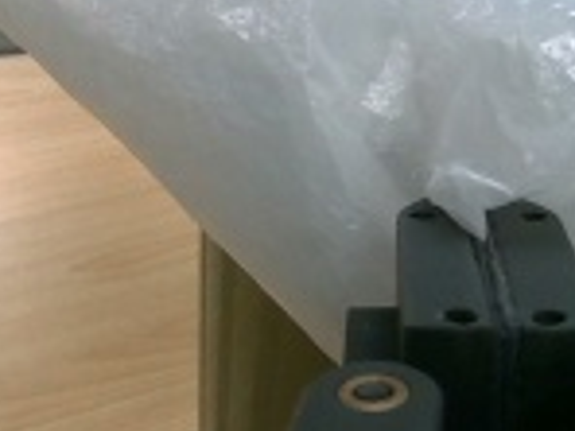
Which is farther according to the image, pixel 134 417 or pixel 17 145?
pixel 17 145

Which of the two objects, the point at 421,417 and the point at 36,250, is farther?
the point at 36,250

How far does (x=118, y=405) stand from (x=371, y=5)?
0.227 m

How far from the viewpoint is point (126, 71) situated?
0.167m

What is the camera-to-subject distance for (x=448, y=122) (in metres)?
0.140

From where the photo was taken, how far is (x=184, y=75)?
160 millimetres

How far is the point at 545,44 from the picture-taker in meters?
0.135

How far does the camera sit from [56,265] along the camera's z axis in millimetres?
403

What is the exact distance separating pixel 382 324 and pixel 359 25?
72 millimetres

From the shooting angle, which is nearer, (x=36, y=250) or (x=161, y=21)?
(x=161, y=21)

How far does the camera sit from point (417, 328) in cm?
8.6

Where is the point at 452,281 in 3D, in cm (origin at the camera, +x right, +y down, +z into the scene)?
(1.9, 0.8, 9.6)

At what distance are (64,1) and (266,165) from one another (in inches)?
2.01

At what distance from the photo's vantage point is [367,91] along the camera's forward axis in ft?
0.496

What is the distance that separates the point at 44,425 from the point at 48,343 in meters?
0.045

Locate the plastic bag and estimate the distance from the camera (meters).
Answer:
(530,40), 0.136 meters

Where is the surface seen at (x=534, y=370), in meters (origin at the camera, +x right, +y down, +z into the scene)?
(0.026, 0.016, 0.084)

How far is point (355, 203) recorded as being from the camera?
151 mm
